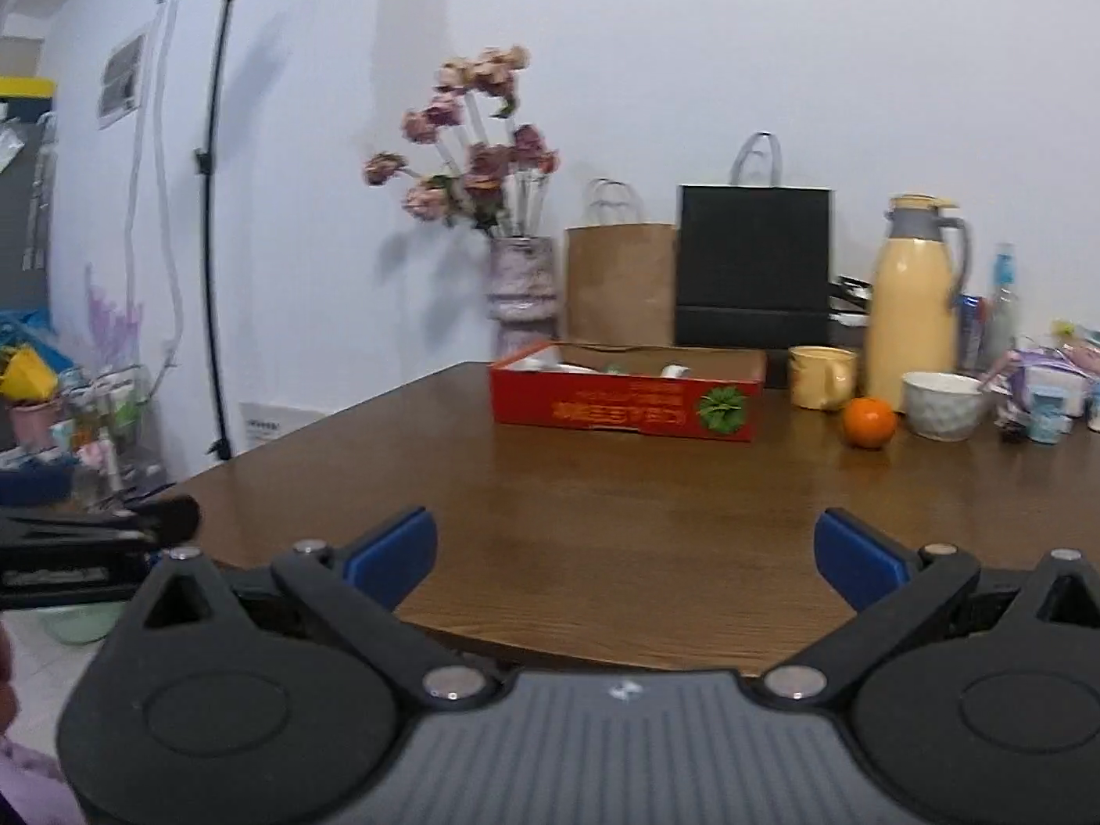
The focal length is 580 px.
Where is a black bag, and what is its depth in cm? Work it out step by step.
Position in the image: (754, 263)
Opposite edges: (674, 259), (831, 260)
Size in pixels = sqrt((831 - 674)^2 + (260 - 259)^2) = 157 px
Actual size ≈ 25.9 cm
Distance from the camera = focal length * actual size / size in pixels = 580 * 25.9 / 157 = 95.7 cm
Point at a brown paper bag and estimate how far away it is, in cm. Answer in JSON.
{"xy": [622, 283], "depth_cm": 101.5}
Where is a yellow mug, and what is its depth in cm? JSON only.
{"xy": [822, 376], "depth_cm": 79.0}
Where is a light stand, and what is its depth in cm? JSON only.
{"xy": [206, 217], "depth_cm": 88.5}
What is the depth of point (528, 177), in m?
1.036
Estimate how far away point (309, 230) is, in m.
1.223
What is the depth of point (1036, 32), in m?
0.790
